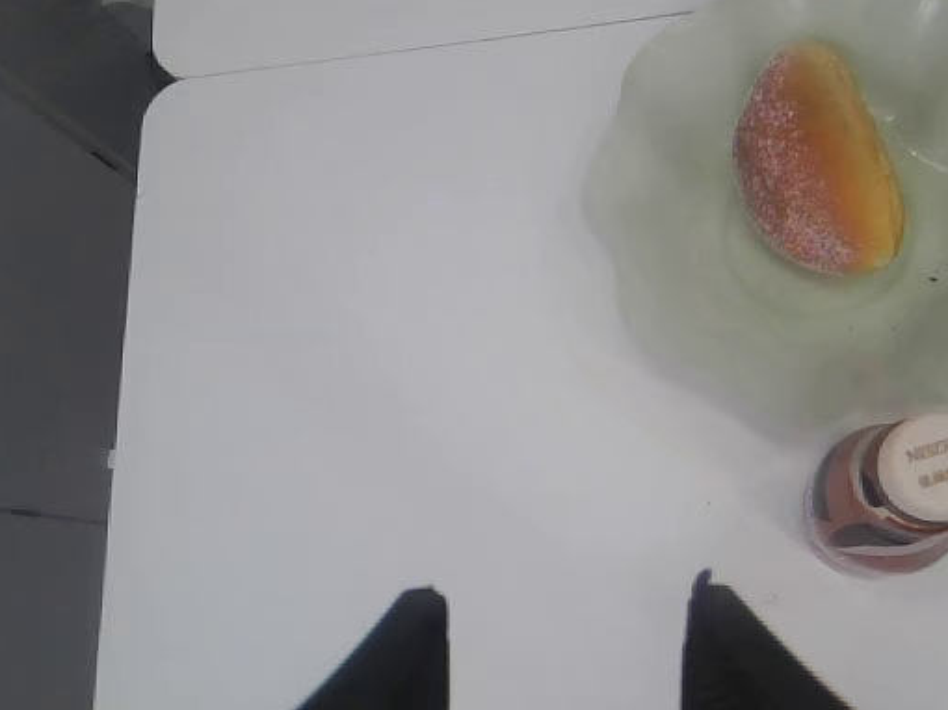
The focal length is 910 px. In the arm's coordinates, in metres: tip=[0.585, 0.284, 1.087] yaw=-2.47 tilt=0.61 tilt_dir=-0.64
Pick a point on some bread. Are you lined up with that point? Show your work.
Bread: pixel (816, 181)
Where the gripper would land if it went straight down: (674, 626)
Offset right in the picture ≈ 0.067 m
Offset up in the picture ≈ 0.191 m
Picture right, in the arm's axes = (cos(yaw), sin(yaw)) = (cos(-2.47), sin(-2.47)) = (-0.783, -0.622)
Picture up, in the arm's axes = (-sin(yaw), cos(yaw)) = (0.622, -0.783)
Move = offset right · picture right + offset up · picture up = 0.067 · (-0.783, -0.622) + 0.191 · (0.622, -0.783) = (0.066, -0.191) m
Goal = tip + move = (0.585, 0.284) + (0.066, -0.191) = (0.651, 0.093) m
Distance to move = √(0.066² + (-0.191)²) = 0.202 m
Lined up (within 0.02 m)? 0.202 ≥ 0.02, so no
